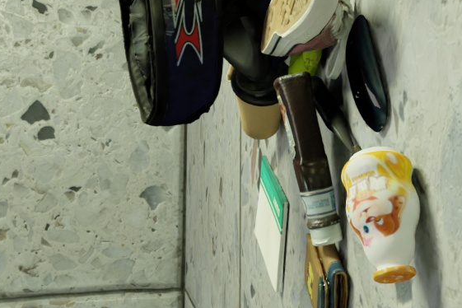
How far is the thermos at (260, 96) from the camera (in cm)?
115.9
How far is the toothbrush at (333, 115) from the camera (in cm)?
85.7
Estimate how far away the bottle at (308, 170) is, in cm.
86.6
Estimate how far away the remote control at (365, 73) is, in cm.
76.6
